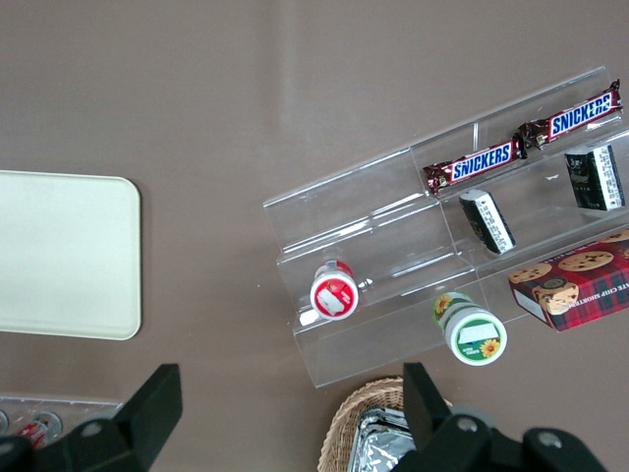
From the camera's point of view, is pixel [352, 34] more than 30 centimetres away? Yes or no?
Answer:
Yes.
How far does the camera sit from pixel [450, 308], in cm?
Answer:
38.0 centimetres.
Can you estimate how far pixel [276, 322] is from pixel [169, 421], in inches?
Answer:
18.8 inches.
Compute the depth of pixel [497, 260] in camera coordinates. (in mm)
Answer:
504 millimetres.
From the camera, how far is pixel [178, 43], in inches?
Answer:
21.9 inches.
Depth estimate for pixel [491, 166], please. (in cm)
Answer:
47.9 centimetres.
